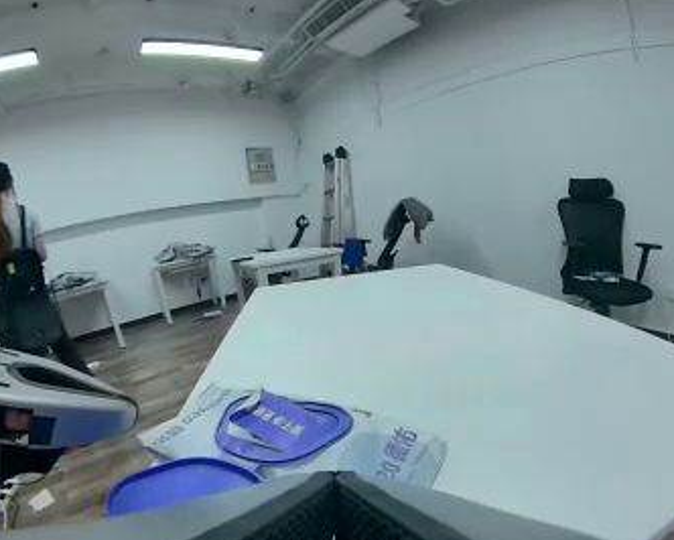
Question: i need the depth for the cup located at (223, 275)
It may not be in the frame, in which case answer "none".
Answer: none

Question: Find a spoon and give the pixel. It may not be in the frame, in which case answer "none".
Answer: none

Question: Could you estimate how far the pack located at (297, 431) is from the camera? It may not be in the frame, in which case answer "none".
Answer: ~0.20 meters

